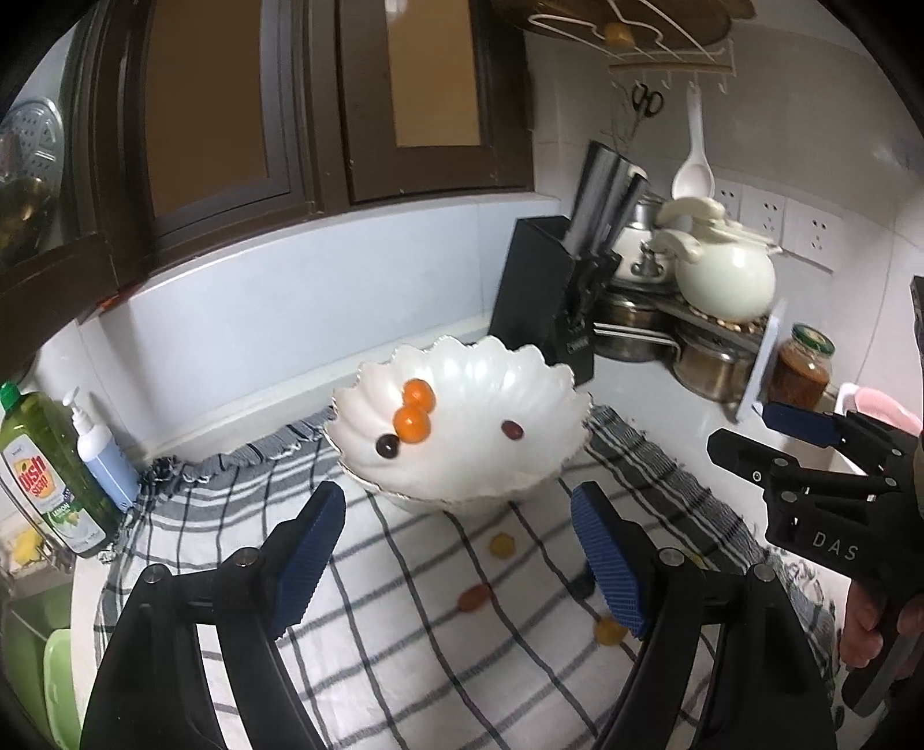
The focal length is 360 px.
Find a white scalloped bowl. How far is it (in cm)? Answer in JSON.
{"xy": [520, 370], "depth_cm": 46.1}
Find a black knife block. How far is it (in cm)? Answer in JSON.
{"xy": [549, 300], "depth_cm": 41.5}
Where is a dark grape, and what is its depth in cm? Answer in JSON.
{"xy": [387, 446], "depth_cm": 38.1}
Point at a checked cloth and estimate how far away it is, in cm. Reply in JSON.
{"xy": [405, 577], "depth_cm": 27.8}
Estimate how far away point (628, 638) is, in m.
0.21
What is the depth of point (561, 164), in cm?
52.6
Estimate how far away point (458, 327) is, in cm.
56.7
